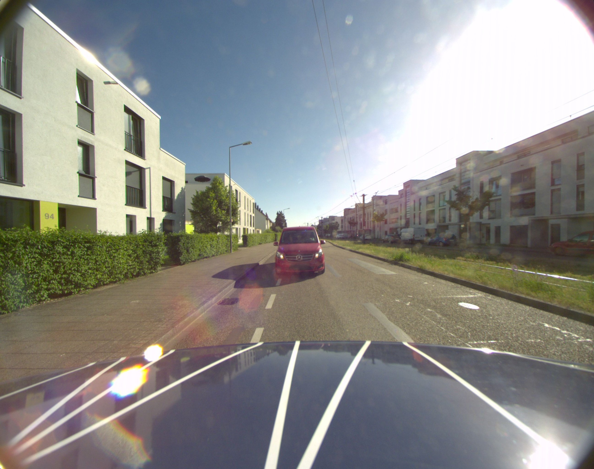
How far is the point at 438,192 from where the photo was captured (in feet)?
121

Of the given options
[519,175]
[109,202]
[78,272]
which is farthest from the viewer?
[519,175]

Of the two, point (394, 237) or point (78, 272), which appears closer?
point (78, 272)

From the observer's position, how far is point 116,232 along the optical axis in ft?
33.7

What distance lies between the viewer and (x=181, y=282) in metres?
7.00

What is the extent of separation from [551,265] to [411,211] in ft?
122

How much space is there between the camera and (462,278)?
19.9ft

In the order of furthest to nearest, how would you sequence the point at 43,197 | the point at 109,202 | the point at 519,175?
the point at 519,175
the point at 109,202
the point at 43,197

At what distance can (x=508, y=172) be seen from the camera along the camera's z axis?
2477 centimetres

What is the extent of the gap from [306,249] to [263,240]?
23.1 m

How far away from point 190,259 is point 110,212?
429cm

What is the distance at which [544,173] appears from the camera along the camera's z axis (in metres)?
21.3

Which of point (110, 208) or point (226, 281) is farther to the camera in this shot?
point (110, 208)

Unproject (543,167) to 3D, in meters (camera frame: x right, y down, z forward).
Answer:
(25.10, -7.04, 21.30)

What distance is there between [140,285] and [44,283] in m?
2.18

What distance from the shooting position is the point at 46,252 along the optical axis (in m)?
4.36

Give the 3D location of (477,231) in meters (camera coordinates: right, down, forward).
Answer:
(22.85, -0.73, 26.52)

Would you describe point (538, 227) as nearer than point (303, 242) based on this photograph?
No

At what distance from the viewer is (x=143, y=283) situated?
668 cm

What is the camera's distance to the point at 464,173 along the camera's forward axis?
1263 inches

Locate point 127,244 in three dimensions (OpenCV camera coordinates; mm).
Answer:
(-5287, 222, 6444)

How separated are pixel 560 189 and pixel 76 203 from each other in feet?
118

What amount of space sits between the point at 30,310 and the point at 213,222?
1278 centimetres
